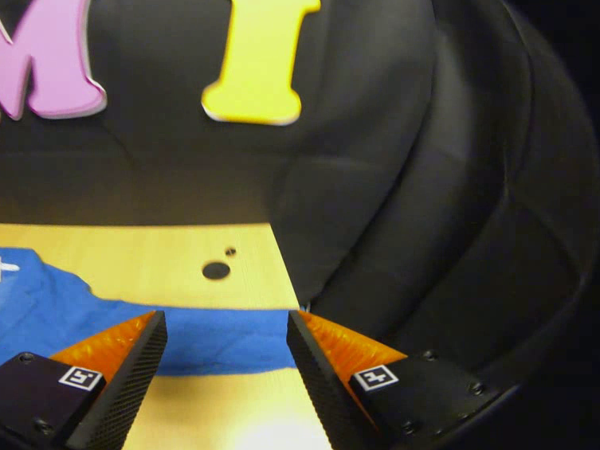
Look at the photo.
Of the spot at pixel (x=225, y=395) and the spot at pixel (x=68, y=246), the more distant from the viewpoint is the spot at pixel (x=68, y=246).
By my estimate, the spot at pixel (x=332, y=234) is 0.68 meters from the camera.
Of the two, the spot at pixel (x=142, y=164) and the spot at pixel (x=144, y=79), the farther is the spot at pixel (x=142, y=164).
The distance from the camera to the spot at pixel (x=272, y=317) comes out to 0.40 meters.
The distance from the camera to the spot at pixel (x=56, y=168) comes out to 0.30 meters.
